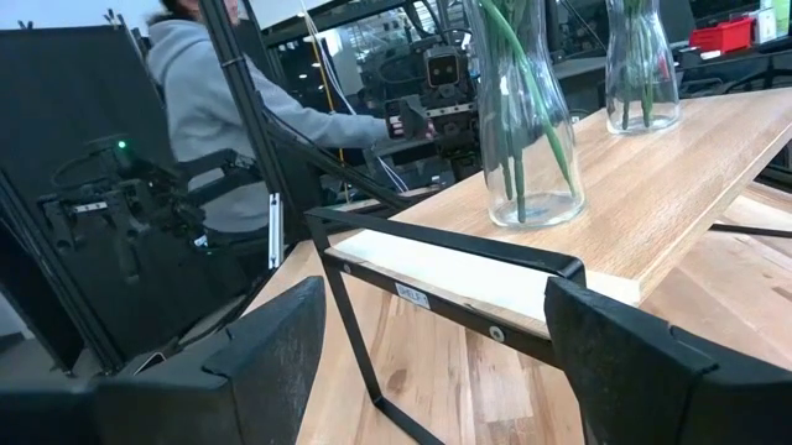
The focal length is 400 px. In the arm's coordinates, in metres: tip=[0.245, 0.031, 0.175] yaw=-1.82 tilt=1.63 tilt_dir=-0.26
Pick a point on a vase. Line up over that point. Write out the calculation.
Vase: pixel (532, 177)
Going straight down, the gripper lands at: (476, 412)
Error right in the picture: about 0.063 m
Error up in the picture: about 0.133 m
Picture right, in the arm's axes = (cos(yaw), sin(yaw)) = (cos(-1.82), sin(-1.82)) = (-0.247, -0.969)
Picture up, in the arm's axes = (-sin(yaw), cos(yaw)) = (0.969, -0.247)
Move = error right * picture right + error up * picture up = 0.063 * (-0.247, -0.969) + 0.133 * (0.969, -0.247) = (0.113, -0.094) m
New position = tip + move = (0.245, 0.031) + (0.113, -0.094) = (0.358, -0.063) m
Distance to move = sqrt(0.113^2 + (-0.094)^2) = 0.147 m
Lined up before moving (within 0.02 m)? 0.147 >= 0.02, so no
